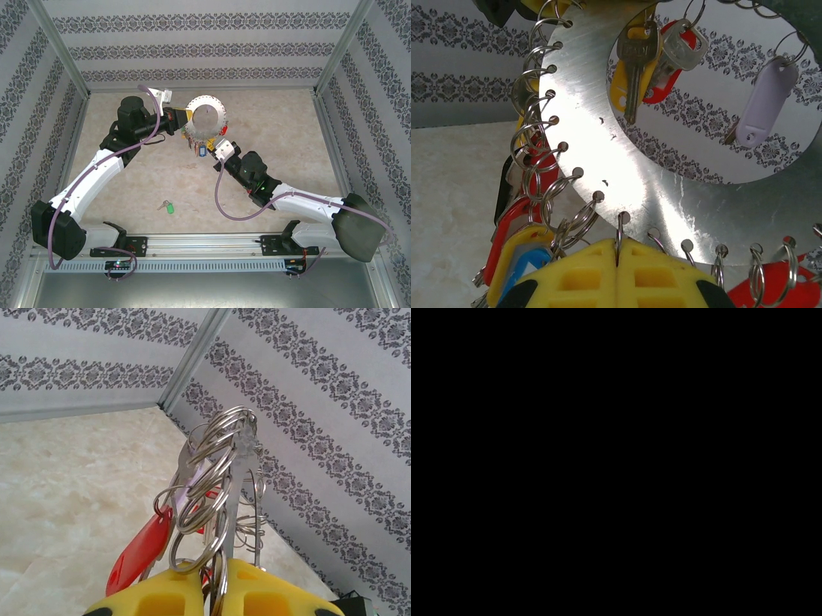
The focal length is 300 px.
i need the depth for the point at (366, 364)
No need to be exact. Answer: 614 mm
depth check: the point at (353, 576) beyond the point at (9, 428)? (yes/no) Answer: yes
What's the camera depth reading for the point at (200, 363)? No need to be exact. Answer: 831 mm
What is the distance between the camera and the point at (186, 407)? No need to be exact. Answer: 887 mm
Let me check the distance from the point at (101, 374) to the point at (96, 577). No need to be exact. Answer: 439 mm
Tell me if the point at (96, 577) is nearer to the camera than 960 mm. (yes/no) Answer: yes
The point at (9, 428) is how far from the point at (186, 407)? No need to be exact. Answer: 480 mm
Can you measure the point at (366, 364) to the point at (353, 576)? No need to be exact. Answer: 503 mm
